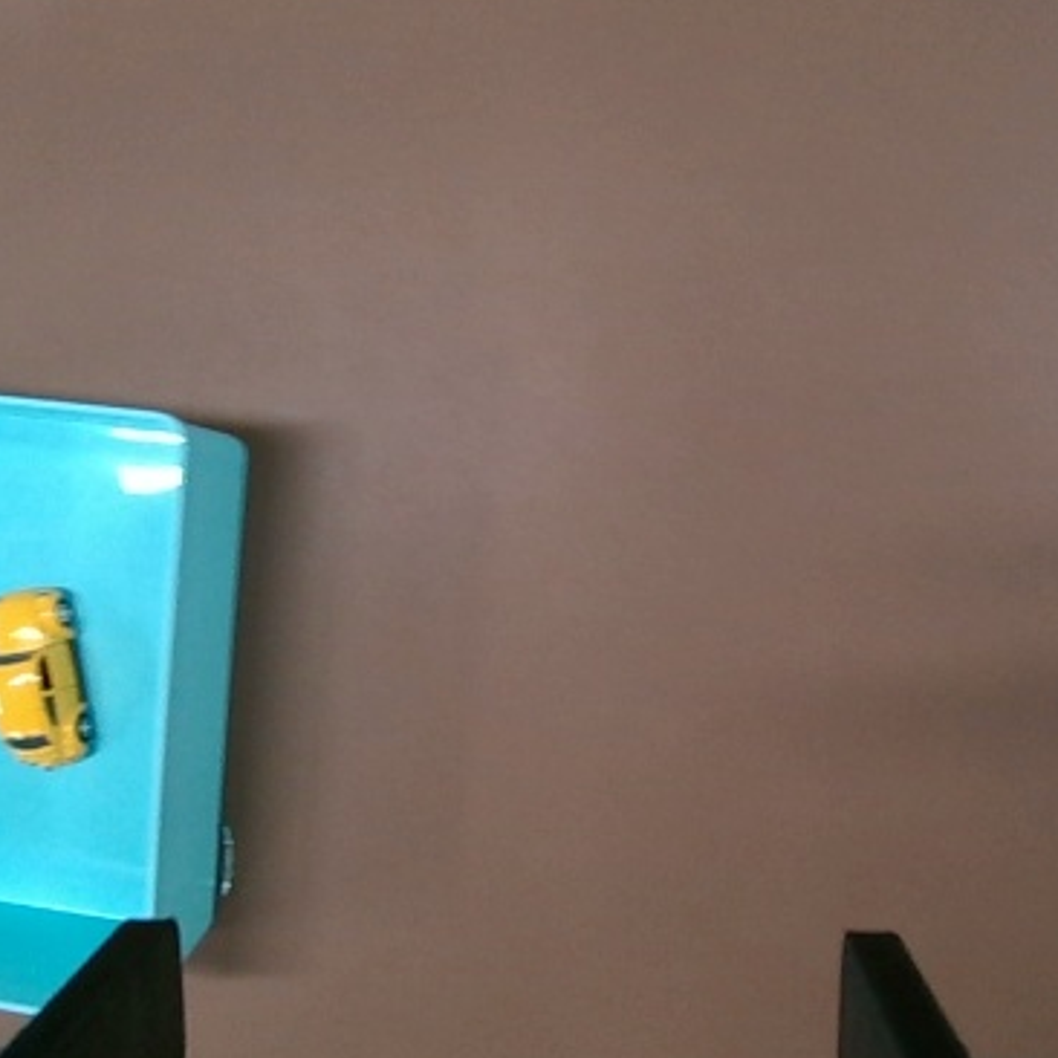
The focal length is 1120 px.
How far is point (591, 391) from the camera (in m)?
0.63
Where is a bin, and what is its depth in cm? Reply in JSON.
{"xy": [215, 646], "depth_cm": 62.7}
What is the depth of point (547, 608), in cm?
64.0
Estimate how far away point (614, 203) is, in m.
0.62
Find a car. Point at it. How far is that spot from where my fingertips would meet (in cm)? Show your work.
Where the fingertips would meet: pixel (514, 993), depth ≈ 16.4 cm
Car: pixel (36, 680), depth ≈ 64.6 cm
Ahead = object depth - fingertip depth = 64.6 - 16.4 = 48.2 cm
Right of the fingertips ≈ -30.7 cm
Down from the fingertips ≈ 0.2 cm
Straight-line distance = sqrt(ahead^2 + right^2 + down^2) = sqrt(48.2^2 + (-30.7)^2 + 0.2^2) = 57.1 cm
